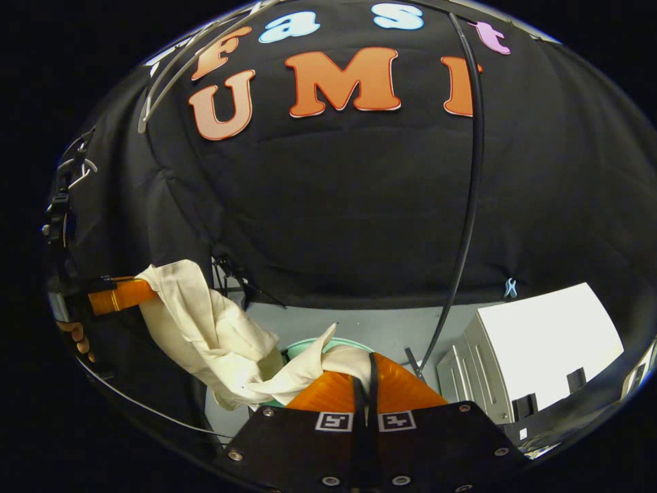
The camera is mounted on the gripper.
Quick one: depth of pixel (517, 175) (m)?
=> about 0.654 m
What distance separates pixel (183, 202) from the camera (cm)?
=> about 92.4 cm
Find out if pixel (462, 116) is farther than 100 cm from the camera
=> no
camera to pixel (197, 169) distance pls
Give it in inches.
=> about 34.2 in
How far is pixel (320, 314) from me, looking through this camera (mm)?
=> about 1292 mm
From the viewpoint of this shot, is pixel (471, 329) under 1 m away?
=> yes
